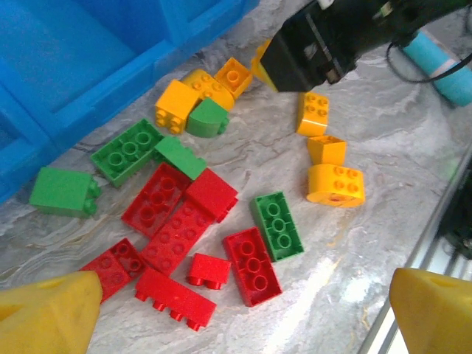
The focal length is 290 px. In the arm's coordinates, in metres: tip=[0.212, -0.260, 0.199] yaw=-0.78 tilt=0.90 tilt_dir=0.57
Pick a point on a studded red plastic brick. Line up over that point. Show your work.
Studded red plastic brick: pixel (169, 294)
Spot straight below the gripper: (192, 297)
Offset right in the image ~ -0.018 m
Offset up in the image ~ 0.002 m
Image right, in the arm's axes = (cos(yaw), sin(yaw)) = (cos(-0.78), sin(-0.78)) = (0.711, -0.703)
Image up, in the arm's axes = (-sin(yaw), cos(yaw)) = (0.703, 0.711)
Move = offset right * image right + offset up * image up = -0.018 * (0.711, -0.703) + 0.002 * (0.703, 0.711) = (-0.011, 0.014) m
Goal = tip + move = (0.212, -0.260) + (-0.011, 0.014) = (0.201, -0.246) m
Distance to move = sqrt((-0.011)**2 + 0.014**2) = 0.018 m
Lined up already (within 0.02 m)? 0.018 < 0.02, so yes
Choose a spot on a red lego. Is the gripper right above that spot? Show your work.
Red lego: pixel (209, 271)
Spot straight below the gripper: (192, 297)
Offset right in the image ~ 0.013 m
Offset up in the image ~ 0.021 m
Image right, in the arm's axes = (cos(yaw), sin(yaw)) = (cos(-0.78), sin(-0.78)) = (0.711, -0.703)
Image up, in the arm's axes = (-sin(yaw), cos(yaw)) = (0.703, 0.711)
Move = offset right * image right + offset up * image up = 0.013 * (0.711, -0.703) + 0.021 * (0.703, 0.711) = (0.024, 0.006) m
Goal = tip + move = (0.212, -0.260) + (0.024, 0.006) = (0.236, -0.254) m
Distance to move = sqrt(0.024**2 + 0.006**2) = 0.025 m
Lined up (within 0.02 m)? 0.025 >= 0.02, so no
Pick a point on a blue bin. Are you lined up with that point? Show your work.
Blue bin: pixel (79, 59)
Spot straight below the gripper: (192, 297)
Offset right in the image ~ -0.135 m
Offset up in the image ~ 0.235 m
Image right, in the arm's axes = (cos(yaw), sin(yaw)) = (cos(-0.78), sin(-0.78)) = (0.711, -0.703)
Image up, in the arm's axes = (-sin(yaw), cos(yaw)) = (0.703, 0.711)
Move = offset right * image right + offset up * image up = -0.135 * (0.711, -0.703) + 0.235 * (0.703, 0.711) = (0.069, 0.262) m
Goal = tip + move = (0.212, -0.260) + (0.069, 0.262) = (0.281, 0.002) m
Distance to move = sqrt(0.069**2 + 0.262**2) = 0.271 m
Lined up (within 0.02 m)? 0.271 >= 0.02, so no
